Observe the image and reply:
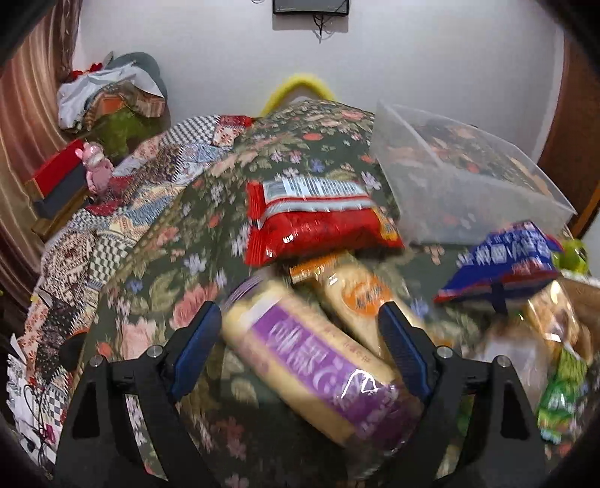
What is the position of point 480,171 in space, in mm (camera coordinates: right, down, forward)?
(285, -113, 271)

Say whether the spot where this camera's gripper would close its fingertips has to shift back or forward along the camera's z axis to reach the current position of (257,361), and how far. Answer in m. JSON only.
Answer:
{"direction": "back", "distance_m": 0.030}

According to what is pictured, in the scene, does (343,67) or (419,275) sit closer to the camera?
(419,275)

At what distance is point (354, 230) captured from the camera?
0.501 ft

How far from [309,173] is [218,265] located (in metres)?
0.140

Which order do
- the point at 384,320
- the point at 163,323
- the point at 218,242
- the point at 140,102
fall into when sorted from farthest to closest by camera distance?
the point at 140,102 → the point at 218,242 → the point at 163,323 → the point at 384,320

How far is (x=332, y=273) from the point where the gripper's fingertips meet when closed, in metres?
0.028

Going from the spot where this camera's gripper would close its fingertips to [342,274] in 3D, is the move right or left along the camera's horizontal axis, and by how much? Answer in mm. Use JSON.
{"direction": "right", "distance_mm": 26}

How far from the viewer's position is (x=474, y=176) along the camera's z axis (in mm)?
118

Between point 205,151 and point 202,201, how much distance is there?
0.526 metres

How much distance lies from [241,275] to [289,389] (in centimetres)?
8.6

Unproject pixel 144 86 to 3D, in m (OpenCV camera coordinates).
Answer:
(-0.890, -0.888, 0.847)

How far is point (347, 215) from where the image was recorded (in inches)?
6.29

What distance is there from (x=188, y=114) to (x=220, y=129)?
0.803 m

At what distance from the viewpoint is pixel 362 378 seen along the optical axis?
0.269 feet

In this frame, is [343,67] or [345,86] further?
[345,86]

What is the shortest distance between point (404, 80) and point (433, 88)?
20.8 centimetres

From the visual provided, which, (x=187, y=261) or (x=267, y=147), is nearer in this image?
(x=187, y=261)

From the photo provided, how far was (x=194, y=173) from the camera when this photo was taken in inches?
27.09

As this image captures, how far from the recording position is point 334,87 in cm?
112.3

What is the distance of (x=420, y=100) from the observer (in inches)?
43.90

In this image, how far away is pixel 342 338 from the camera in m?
0.099

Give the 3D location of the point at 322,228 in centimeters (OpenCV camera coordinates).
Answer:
(1.4, -1.0, 15.2)

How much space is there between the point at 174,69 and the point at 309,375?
1639 mm

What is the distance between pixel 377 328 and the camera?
11.4 centimetres

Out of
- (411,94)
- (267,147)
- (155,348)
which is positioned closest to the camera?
(155,348)

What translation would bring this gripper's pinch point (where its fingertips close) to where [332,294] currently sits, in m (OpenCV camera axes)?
(0.019, -0.004, 0.003)
